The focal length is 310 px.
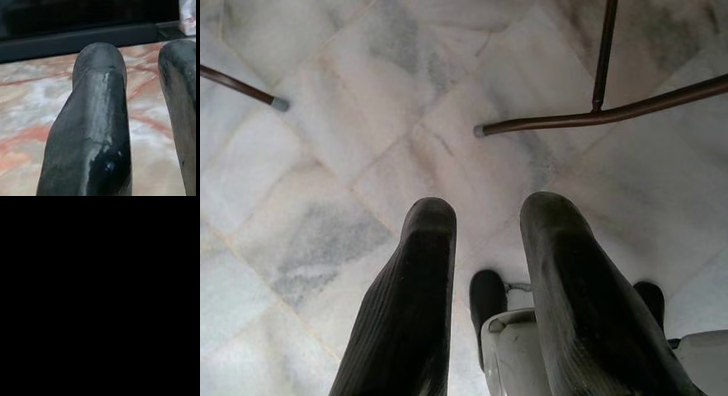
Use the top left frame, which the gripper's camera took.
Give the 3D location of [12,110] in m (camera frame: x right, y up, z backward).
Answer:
(-0.151, -0.021, -0.549)

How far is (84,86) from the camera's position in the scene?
0.072 meters

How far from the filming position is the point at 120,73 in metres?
0.080

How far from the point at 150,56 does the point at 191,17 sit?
0.758 metres

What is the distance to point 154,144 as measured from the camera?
1.302 ft

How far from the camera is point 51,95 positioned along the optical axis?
0.579 m

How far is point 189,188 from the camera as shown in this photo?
8.2 centimetres

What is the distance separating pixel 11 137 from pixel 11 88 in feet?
0.665

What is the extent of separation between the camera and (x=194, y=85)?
0.071 meters

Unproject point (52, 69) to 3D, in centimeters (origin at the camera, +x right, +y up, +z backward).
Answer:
(-10.8, 6.9, -72.0)

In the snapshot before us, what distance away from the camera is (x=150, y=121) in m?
0.445

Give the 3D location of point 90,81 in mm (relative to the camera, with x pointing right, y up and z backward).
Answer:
(-2, 4, -72)

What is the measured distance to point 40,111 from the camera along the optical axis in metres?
0.529

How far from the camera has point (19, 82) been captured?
671 millimetres
